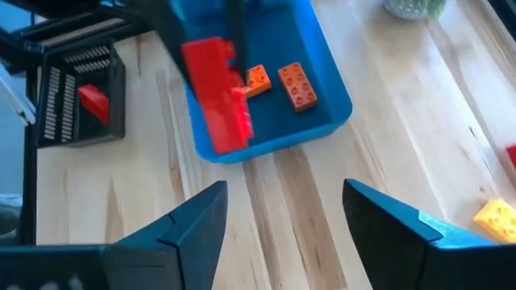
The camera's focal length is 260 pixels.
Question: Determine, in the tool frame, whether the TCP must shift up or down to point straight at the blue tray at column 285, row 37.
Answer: Up.

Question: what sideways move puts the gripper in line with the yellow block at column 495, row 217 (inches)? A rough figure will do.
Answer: Right by 10 inches.

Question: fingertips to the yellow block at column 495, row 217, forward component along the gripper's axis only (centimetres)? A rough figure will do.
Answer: Approximately 14 centimetres.

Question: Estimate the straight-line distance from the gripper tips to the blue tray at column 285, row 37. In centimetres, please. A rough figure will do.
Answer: Approximately 35 centimetres.

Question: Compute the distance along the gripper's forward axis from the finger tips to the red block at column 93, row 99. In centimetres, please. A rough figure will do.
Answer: Approximately 29 centimetres.

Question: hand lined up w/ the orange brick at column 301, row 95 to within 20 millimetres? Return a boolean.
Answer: False

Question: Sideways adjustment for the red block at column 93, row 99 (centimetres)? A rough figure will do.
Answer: Left by 26 centimetres.

